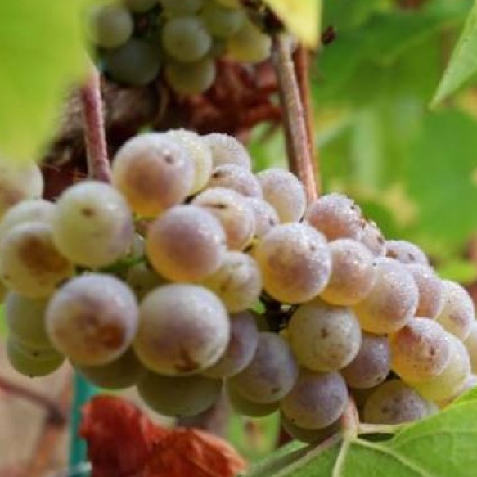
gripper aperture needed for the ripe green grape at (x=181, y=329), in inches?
0.6 inches
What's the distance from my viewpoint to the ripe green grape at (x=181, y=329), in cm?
28.7 centimeters
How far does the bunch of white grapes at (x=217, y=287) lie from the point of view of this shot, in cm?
30.1 centimeters
